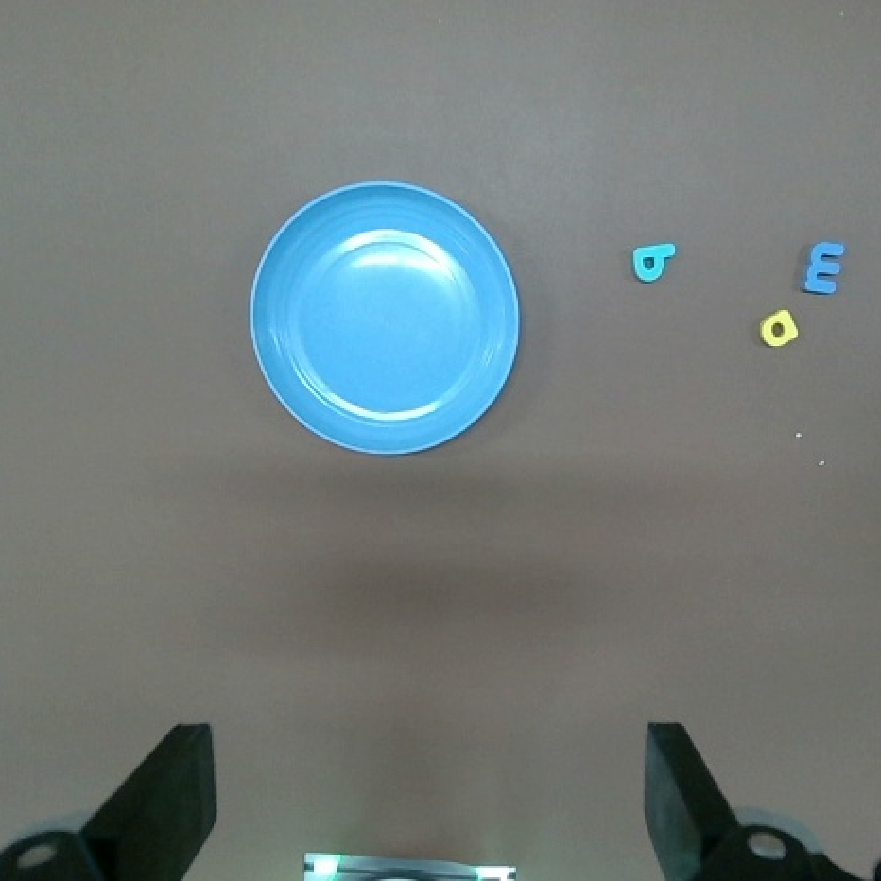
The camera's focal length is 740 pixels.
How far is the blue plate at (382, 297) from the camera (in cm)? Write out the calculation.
True size ~ 19.7 cm
Opposite edges: (384, 182), (384, 452)
Apparent size = 452 - 182 = 270 px
Depth = focal length * true size / apparent size = 740 * 19.7 / 270 = 54.0 cm
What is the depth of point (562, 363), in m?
0.571
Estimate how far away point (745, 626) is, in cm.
62.2
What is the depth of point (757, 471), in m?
0.592
